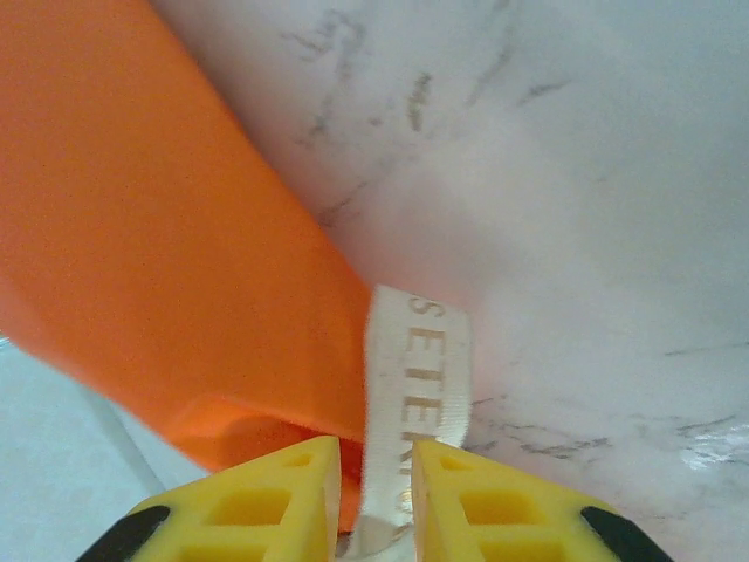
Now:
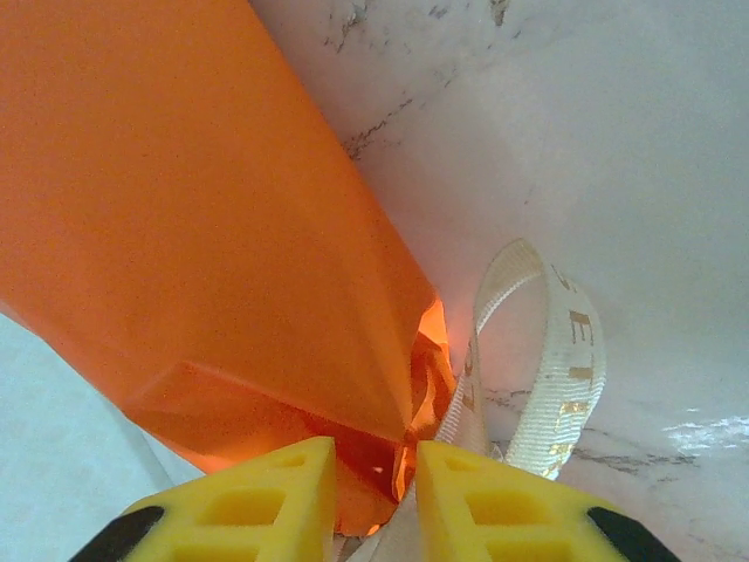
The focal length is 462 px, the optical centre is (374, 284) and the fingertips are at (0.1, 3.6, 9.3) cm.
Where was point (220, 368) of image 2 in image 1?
[232, 395]
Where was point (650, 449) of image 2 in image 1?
[576, 436]
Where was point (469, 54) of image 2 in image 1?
[400, 150]
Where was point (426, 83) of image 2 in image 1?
[374, 170]
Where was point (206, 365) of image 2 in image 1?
[221, 394]
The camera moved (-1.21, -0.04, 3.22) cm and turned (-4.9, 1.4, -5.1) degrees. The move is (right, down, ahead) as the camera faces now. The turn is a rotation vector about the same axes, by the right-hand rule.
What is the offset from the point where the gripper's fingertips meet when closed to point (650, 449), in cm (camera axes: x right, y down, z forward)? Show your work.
Same point in image 1: (576, 436)
Lens distortion: small
With the camera's turn undone = (576, 436) rotated by (4.9, -1.4, 5.1) degrees = (546, 408)
Parallax in x = 546 − 650 = -104 px
Pixels from centre = 546 − 374 = 172 px
Depth = (focal length × move right − pixels from centre × move ahead) / parallax = (462 × (-1.21) − 172 × 3.22) / (-104) = (-559.02 − 553.84) / (-104) = -1112.86 / (-104) = 10.7 cm
Right of the camera = (x − centre x) × depth / focal length = (650 − 374) × 10.7 / 462 = 6.4 cm
Down from the camera = (y − centre y) × depth / focal length = (449 − 284) × 10.7 / 462 = 3.8 cm
From the fingertips = (right, down, depth) − fingertips = (6.4, 3.8, 10.7) − (0.1, 3.6, 9.3) = (6.3, 0.2, 1.4) cm
Between the fingers? no
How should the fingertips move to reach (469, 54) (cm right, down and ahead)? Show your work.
Same point in image 1: (400, 150)
Lens distortion: small
With the camera's turn undone = (400, 150) rotated by (4.9, -1.4, 5.1) degrees = (403, 109)
Parallax in x = 403 − 469 = -66 px
Pixels from centre = 403 − 374 = 29 px
Depth = (focal length × move right − pixels from centre × move ahead) / parallax = (462 × (-1.21) − 29 × 3.22) / (-66) = (-559.02 − 93.38) / (-66) = -652.4 / (-66) = 9.9 cm
Right of the camera = (x − centre x) × depth / focal length = (469 − 374) × 9.9 / 462 = 2.0 cm
Down from the camera = (y − centre y) × depth / focal length = (54 − 284) × 9.9 / 462 = -4.9 cm
From the fingertips = (right, down, depth) − fingertips = (2.0, -4.9, 9.9) − (0.1, 3.6, 9.3) = (1.9, -8.5, 0.6) cm
Between the fingers? no
